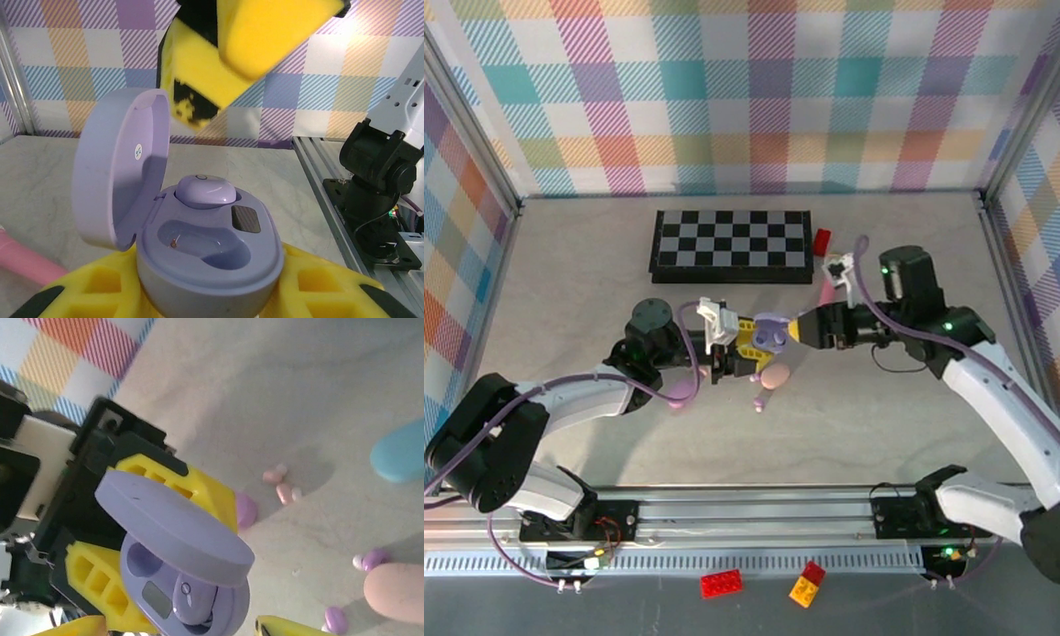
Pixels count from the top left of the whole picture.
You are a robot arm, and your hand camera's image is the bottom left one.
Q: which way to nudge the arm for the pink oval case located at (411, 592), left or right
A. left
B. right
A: B
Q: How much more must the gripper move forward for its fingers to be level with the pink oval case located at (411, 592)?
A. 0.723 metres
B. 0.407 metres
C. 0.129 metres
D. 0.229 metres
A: C
